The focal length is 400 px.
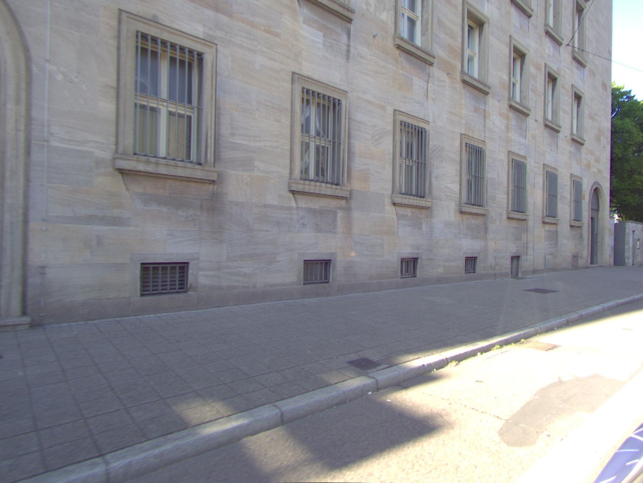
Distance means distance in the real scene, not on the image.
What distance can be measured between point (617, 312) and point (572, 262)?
11.8 metres

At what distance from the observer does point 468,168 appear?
13.2 meters

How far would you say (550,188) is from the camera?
17192mm

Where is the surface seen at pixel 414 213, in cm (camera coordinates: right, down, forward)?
(262, -77, 1119)

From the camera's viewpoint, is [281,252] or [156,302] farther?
[281,252]

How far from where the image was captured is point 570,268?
62.0ft

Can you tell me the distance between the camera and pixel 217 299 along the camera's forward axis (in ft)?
24.0

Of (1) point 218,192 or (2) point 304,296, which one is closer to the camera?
(1) point 218,192

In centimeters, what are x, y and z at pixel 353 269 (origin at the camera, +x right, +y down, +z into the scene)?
(78, 66, 962)

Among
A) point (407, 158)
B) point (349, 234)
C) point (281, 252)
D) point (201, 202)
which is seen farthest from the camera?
point (407, 158)

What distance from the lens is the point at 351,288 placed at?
953cm

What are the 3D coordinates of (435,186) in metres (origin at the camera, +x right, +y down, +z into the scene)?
(3.38, -1.58, 11.83)

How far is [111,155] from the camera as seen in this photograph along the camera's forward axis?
6.18 meters

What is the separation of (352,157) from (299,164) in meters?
1.70

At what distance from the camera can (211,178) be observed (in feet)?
23.5

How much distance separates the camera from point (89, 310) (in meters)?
5.98

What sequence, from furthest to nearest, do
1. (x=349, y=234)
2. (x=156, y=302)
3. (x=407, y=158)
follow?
(x=407, y=158), (x=349, y=234), (x=156, y=302)

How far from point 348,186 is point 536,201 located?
10.9 m

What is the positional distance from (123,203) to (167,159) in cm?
97

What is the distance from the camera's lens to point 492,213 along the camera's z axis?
1410 centimetres

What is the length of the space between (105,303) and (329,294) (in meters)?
4.60

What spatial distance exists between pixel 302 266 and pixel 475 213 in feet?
24.3

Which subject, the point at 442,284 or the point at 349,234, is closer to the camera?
the point at 349,234
